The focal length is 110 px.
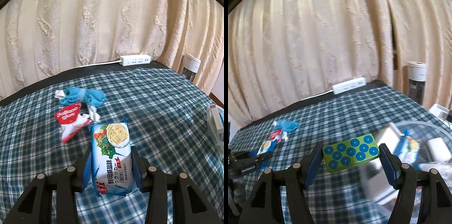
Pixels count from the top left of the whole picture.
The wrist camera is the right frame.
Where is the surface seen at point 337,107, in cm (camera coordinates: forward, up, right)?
(43.9, 2.0, -1.0)

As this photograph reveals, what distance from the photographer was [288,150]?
0.945 feet

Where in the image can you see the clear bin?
[425,132]

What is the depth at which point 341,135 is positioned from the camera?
0.955 ft

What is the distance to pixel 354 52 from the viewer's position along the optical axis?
1.559ft

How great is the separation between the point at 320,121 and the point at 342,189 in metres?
0.254

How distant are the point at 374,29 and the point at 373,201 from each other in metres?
0.680

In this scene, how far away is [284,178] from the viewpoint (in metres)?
0.062

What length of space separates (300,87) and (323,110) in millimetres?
220

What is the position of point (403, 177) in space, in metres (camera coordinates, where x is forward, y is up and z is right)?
(0.057, -0.048, 0.046)

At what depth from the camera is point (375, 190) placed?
0.370ft

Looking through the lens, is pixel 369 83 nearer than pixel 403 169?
No

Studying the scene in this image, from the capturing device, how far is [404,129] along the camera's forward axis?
20.0 cm

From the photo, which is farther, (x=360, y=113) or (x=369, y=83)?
(x=369, y=83)

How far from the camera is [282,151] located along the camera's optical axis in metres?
0.290

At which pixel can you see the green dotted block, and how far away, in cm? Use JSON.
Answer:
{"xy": [350, 153], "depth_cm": 10.5}

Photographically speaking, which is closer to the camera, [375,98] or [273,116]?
[375,98]

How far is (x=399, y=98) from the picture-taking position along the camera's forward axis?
1.224 ft

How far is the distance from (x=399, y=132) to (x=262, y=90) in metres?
0.691
